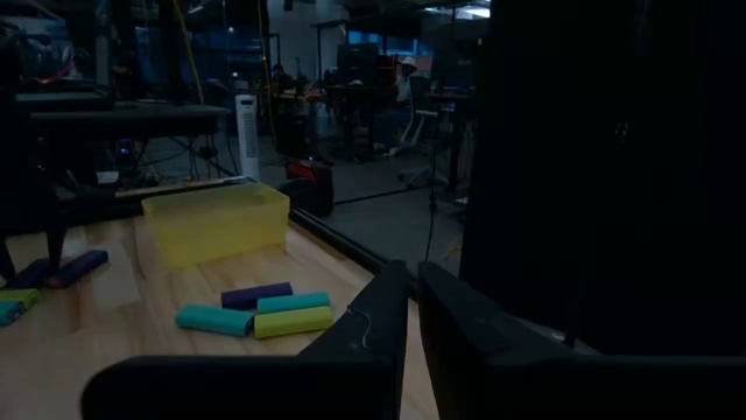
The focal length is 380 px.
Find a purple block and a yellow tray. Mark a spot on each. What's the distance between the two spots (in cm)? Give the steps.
Purple block: pixel (239, 299), depth ≈ 40.5 cm
Yellow tray: pixel (213, 223), depth ≈ 49.9 cm
Gap across the image ≈ 10.4 cm
Depth gap = 49.9 - 40.5 = 9.4 cm
Distance = sqrt(gap across the image^2 + depth gap^2) = sqrt(10.4^2 + 9.4^2) = 14.0 cm
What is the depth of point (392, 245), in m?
2.528
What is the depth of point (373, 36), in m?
4.765
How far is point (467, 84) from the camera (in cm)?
284.4
